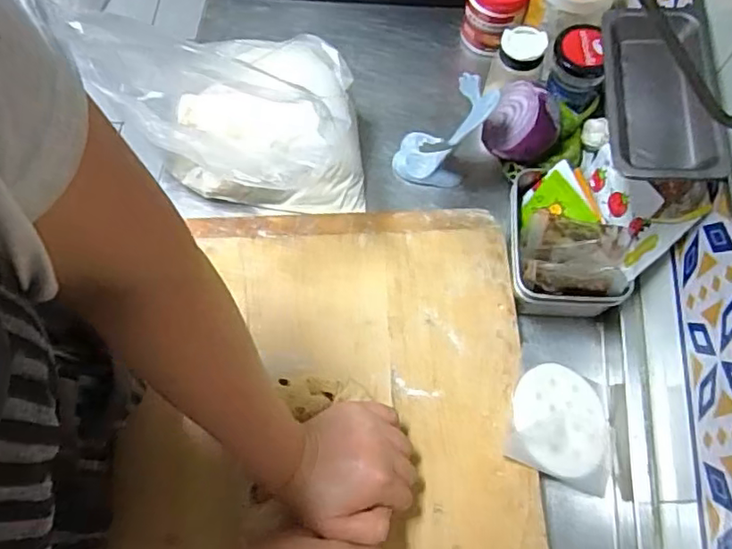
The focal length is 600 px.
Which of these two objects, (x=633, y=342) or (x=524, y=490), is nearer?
(x=524, y=490)

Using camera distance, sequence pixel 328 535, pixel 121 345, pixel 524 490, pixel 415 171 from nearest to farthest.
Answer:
pixel 121 345, pixel 328 535, pixel 524 490, pixel 415 171

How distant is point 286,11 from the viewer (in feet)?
2.504

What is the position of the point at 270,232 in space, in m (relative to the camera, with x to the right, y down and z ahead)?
(-0.098, -0.043, 0.608)

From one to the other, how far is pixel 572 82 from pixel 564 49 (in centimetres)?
3.6

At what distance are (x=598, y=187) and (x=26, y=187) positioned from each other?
0.496m

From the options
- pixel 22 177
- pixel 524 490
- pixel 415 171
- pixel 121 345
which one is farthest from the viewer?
pixel 415 171

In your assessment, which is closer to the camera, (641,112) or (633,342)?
(641,112)

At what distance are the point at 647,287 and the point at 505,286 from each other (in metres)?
0.126

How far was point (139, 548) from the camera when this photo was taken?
53.9 cm

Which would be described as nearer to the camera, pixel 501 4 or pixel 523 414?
pixel 523 414

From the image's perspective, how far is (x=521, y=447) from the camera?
50.4 centimetres

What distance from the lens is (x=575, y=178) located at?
1.858ft

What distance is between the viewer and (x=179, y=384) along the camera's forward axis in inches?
13.85

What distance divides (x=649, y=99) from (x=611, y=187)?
0.341 ft

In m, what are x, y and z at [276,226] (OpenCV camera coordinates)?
(-0.092, -0.050, 0.611)

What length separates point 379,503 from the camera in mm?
440

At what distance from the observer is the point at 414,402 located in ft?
1.767

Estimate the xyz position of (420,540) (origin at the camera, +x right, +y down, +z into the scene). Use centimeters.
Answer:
(4.6, 22.1, 49.4)

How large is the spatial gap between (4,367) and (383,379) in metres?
0.370

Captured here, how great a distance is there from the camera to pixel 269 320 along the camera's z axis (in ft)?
1.867

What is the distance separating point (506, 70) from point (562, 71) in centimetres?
6.0

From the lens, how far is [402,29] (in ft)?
2.459
